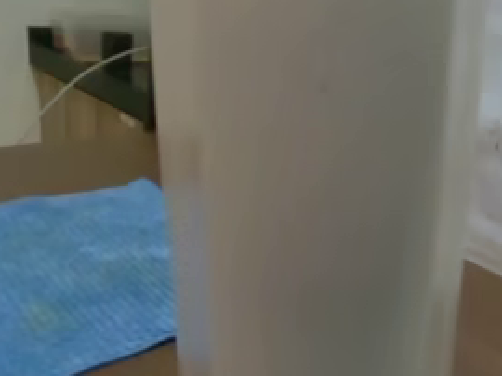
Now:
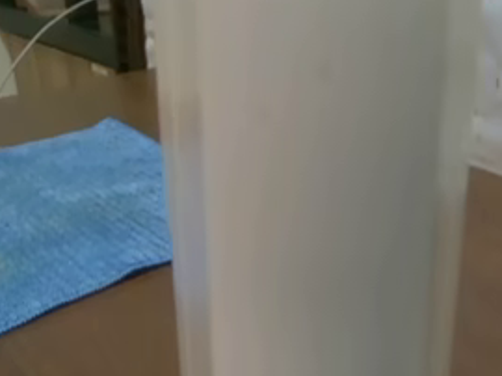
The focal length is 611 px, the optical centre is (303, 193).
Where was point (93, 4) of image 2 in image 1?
[129, 57]
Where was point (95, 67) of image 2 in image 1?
[123, 118]
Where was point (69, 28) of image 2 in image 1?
[104, 78]
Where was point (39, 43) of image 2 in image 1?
[75, 88]
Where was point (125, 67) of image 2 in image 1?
[155, 123]
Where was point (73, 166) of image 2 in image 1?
[110, 224]
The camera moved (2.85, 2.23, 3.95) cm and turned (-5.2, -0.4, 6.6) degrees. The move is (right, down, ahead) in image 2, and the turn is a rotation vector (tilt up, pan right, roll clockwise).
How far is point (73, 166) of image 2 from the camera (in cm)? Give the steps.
Same point in image 1: (110, 224)
Lens distortion: small
Corrected for the turn = (110, 224) rotated by (5.2, 0.4, -6.6) degrees = (117, 190)
Disparity in x = 117 − 73 = 44 px
Pixels from centre = 117 − 303 = -186 px
Depth = (focal length × move right − pixels from centre × move ahead) ÷ disparity = (611 × 2.85 − (-186) × 3.95) ÷ 44 = (1741.35 − (-734.7)) ÷ 44 = 2476.05 ÷ 44 = 56.3 cm
